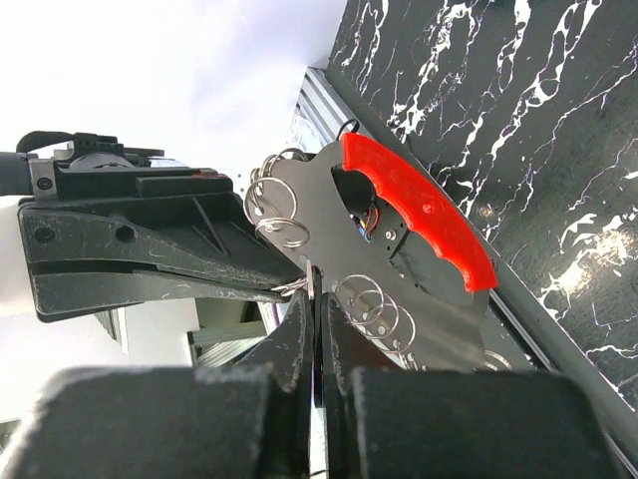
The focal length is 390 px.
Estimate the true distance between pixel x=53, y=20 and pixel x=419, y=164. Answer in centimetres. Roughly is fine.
54cm

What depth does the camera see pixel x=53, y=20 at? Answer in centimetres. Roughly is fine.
53cm

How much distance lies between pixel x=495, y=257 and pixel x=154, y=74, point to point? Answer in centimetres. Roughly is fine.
58cm

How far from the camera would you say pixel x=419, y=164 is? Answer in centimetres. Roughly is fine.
46cm

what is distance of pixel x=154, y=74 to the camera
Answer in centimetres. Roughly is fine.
63cm

